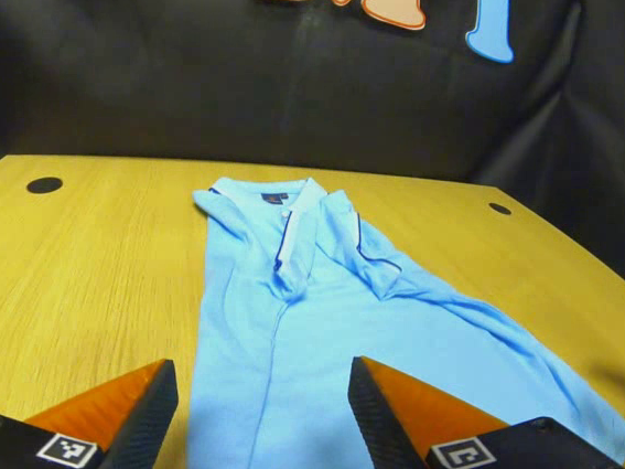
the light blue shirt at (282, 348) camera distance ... 0.24 meters
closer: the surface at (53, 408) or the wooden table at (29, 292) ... the surface at (53, 408)
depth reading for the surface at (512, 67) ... 0.63 meters
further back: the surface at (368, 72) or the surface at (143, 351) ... the surface at (368, 72)
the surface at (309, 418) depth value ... 0.19 meters
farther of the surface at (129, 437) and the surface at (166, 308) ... the surface at (166, 308)
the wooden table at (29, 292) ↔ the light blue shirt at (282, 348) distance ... 0.21 meters
